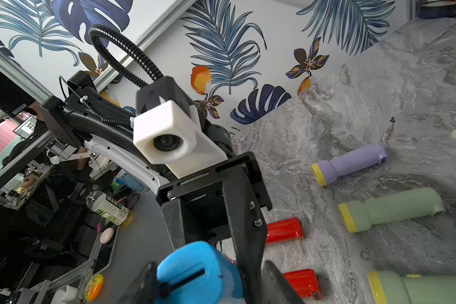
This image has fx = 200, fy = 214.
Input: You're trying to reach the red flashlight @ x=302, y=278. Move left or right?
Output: Right.
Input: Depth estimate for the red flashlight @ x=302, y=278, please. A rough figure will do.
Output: 31 cm.
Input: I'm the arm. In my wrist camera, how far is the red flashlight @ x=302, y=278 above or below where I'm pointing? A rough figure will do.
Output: 20 cm down.
